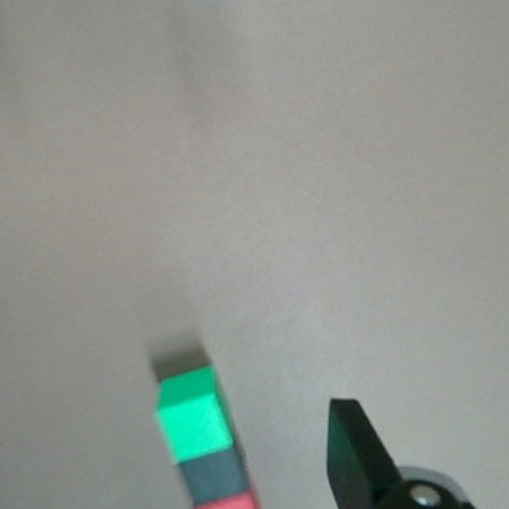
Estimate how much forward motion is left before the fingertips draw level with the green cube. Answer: 149 millimeters
